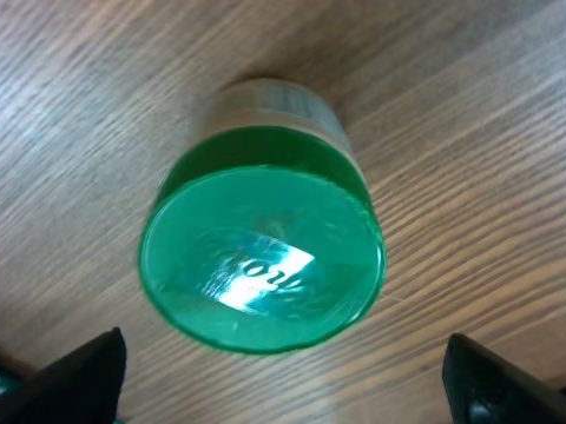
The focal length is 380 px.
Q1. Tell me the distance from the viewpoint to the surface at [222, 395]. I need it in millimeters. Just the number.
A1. 272

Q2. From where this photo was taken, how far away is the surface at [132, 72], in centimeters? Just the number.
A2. 15.2

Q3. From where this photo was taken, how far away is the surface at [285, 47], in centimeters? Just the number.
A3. 14.8

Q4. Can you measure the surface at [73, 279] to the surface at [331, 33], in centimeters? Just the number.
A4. 18.3

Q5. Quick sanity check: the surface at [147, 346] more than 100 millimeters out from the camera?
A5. yes

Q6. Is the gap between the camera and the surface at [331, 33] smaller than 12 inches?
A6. yes

